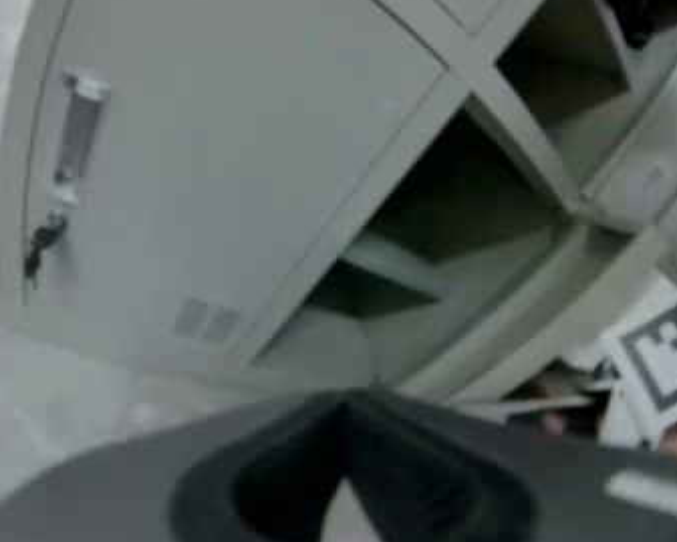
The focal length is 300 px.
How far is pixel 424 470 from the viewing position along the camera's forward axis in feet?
0.234

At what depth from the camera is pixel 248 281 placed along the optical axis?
1.016 ft

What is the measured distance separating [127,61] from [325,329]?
0.509m

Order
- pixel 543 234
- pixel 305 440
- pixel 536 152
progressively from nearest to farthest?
pixel 305 440, pixel 536 152, pixel 543 234

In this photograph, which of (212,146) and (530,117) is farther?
(530,117)

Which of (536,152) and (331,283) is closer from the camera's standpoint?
(536,152)

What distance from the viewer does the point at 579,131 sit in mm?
366

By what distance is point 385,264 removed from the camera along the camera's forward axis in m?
0.417

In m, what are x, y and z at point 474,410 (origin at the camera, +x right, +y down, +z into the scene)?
(0.195, 0.204, 0.405)

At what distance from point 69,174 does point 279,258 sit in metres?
0.203

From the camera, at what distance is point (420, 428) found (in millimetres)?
82

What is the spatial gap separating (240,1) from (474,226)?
469mm

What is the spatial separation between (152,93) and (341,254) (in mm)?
264

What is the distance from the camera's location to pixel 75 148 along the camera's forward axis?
181 mm

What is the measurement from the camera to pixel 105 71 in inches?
6.04

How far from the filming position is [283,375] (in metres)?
0.451

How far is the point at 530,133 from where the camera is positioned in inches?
10.19

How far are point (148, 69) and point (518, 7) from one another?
11.48 inches

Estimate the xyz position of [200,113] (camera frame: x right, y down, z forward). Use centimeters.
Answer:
(-10.1, -11.3, 19.2)

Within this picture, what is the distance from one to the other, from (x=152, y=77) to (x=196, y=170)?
0.254ft

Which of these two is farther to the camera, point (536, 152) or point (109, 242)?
point (536, 152)

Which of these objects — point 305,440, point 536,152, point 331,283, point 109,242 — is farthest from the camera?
point 331,283

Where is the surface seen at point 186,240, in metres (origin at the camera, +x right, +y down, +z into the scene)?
(-0.140, -0.026, 0.261)
